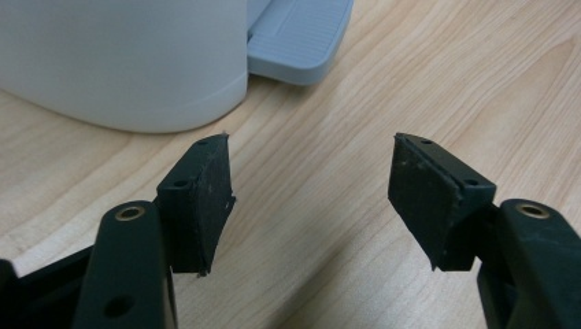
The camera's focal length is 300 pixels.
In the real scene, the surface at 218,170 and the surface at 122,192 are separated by 6.4 centimeters, point to point.
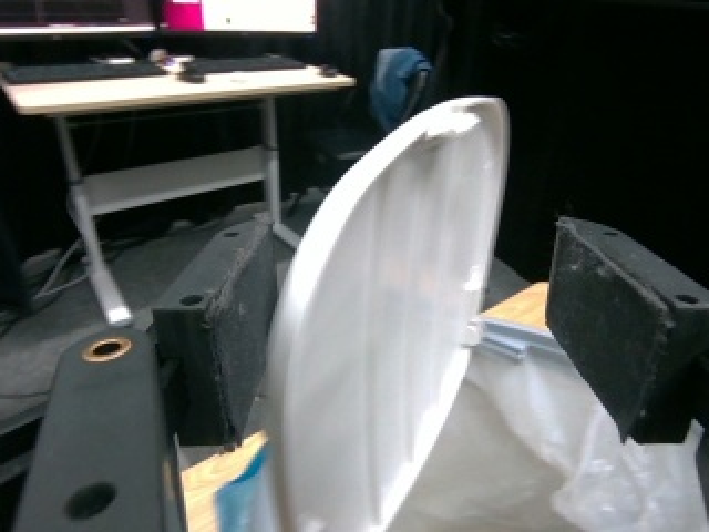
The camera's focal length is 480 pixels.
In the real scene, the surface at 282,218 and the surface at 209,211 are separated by 34.7 centimeters, point to point.
